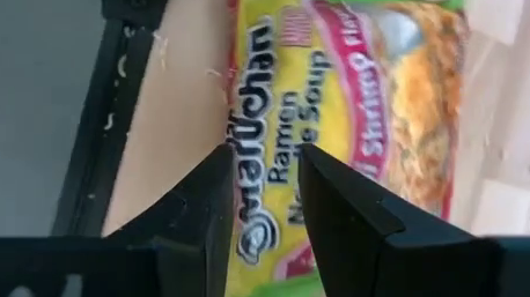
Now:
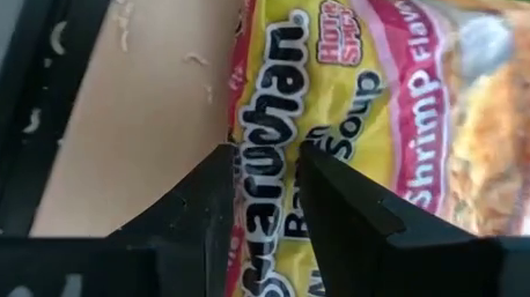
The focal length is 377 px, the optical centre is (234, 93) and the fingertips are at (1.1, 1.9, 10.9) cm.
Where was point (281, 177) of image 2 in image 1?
[263, 139]
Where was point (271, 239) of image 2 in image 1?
[256, 184]
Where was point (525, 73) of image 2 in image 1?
[435, 54]
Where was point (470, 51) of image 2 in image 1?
[391, 39]
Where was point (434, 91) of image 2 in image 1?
[370, 67]
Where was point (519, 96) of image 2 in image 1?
[434, 71]
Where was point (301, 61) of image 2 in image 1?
[271, 48]
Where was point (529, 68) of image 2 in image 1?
[437, 50]
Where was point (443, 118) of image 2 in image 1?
[381, 86]
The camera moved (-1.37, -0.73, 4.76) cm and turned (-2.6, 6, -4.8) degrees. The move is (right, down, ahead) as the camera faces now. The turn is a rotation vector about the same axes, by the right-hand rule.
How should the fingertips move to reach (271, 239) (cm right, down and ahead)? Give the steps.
Match in image 1: (256, 184)
Lens distortion: small
Corrected for the turn = (256, 184) rotated by (2.6, -6, 4.8) degrees = (210, 166)
Parallax in y = 166 - 239 = -73 px
Pixels from centre = 166 - 93 = 73 px
Depth = (focal length * move down - pixels from centre * move ahead) / parallax = (377 * (-0.73) - 73 * 4.76) / (-73) = (-275.21 - 347.48) / (-73) = -622.69 / (-73) = 8.5 cm
Right of the camera = (x - centre x) * depth / focal length = (271 - 234) * 8.5 / 377 = 0.8 cm
Down from the camera = (y - centre y) * depth / focal length = (239 - 93) * 8.5 / 377 = 3.3 cm
From the fingertips = (right, down, depth) - fingertips = (0.8, 3.3, 8.5) - (1.1, 1.9, 10.9) = (-0.3, 1.4, -2.4) cm
Would the fingertips close on that exact spot? maybe
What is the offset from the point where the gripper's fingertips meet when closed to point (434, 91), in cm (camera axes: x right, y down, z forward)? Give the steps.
Match in image 1: (370, 67)
Lens distortion: small
Corrected for the turn = (370, 67) rotated by (2.6, -6, 4.8) degrees = (330, 60)
Parallax in x = 330 - 434 = -104 px
Pixels from centre = 330 - 234 = 96 px
Depth = (focal length * move right - pixels from centre * move ahead) / parallax = (377 * (-1.37) - 96 * 4.76) / (-104) = (-516.49 - 456.96) / (-104) = -973.45 / (-104) = 9.4 cm
Right of the camera = (x - centre x) * depth / focal length = (434 - 234) * 9.4 / 377 = 5.0 cm
Down from the camera = (y - centre y) * depth / focal length = (91 - 93) * 9.4 / 377 = 0.0 cm
From the fingertips = (right, down, depth) - fingertips = (5.0, 0.0, 9.4) - (1.1, 1.9, 10.9) = (3.9, -1.9, -1.5) cm
Would the fingertips close on that exact spot? no
